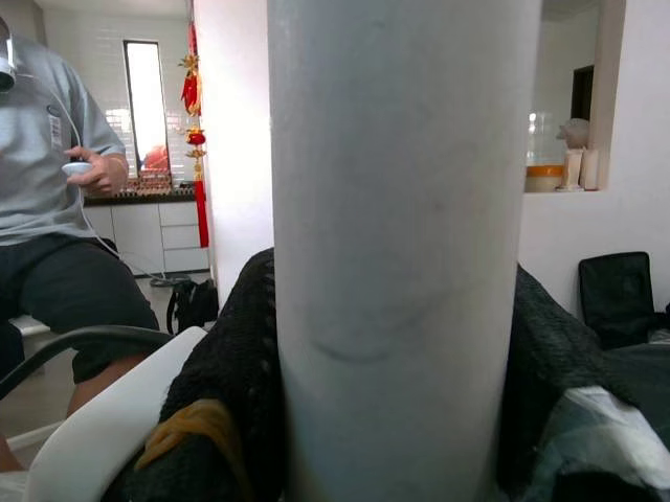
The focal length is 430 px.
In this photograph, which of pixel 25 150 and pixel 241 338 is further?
pixel 25 150

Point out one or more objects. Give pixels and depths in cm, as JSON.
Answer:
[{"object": "leg", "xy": [404, 252], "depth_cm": 5.2}, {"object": "seated person", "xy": [57, 209], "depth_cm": 99.5}]

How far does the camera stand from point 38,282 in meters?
0.89

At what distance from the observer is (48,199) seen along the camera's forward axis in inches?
38.81

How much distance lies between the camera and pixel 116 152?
1.16m

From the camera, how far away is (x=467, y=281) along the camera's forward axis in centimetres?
5.4

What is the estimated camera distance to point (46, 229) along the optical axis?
94.6cm

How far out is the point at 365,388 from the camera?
55 mm

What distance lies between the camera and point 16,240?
927mm

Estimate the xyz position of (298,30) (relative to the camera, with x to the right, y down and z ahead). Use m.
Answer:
(-0.005, -0.027, 0.053)

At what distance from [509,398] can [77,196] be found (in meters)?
1.21

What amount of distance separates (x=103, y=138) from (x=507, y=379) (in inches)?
51.91

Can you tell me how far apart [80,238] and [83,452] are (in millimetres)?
1039

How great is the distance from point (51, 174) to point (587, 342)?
1.20 meters

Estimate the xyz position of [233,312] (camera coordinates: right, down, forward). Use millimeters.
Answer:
(-17, 11, 68)

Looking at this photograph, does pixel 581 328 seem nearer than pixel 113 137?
Yes

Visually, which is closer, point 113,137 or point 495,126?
point 495,126

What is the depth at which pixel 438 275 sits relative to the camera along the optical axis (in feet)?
0.17
